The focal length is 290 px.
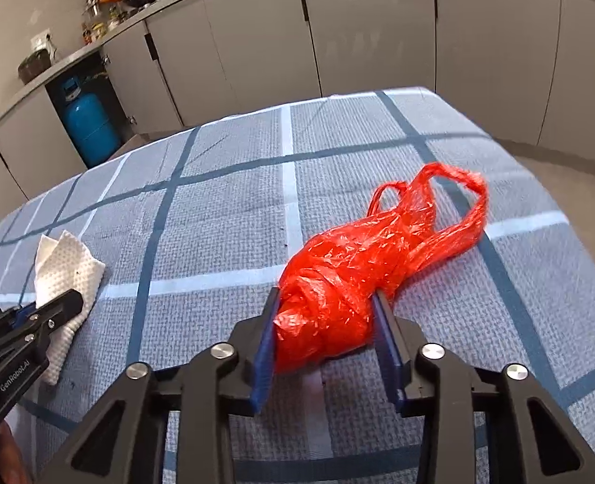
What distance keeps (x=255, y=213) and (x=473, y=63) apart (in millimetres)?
929

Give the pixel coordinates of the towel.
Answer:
(69, 270)

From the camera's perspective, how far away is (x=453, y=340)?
113 mm

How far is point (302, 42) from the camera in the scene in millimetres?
855

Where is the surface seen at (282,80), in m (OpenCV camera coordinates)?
(-0.069, -0.626, 1.015)

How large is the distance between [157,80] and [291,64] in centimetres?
76.7

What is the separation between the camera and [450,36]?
2.101 ft

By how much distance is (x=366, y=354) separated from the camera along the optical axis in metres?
0.121

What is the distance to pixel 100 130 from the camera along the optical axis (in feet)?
4.542

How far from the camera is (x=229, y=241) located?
182 millimetres

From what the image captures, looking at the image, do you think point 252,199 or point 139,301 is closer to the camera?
point 139,301

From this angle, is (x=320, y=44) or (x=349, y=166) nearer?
(x=349, y=166)

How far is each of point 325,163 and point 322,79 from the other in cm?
91.4

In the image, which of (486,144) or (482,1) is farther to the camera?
(482,1)

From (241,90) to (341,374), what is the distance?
1.247 metres

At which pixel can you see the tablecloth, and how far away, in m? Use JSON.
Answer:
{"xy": [229, 222], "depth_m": 0.192}

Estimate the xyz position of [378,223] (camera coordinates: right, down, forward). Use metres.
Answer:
(0.036, -0.008, 0.127)

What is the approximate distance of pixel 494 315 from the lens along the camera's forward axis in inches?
4.47

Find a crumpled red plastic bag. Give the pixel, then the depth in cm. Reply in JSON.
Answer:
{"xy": [371, 255], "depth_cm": 11.6}

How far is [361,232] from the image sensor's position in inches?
4.86
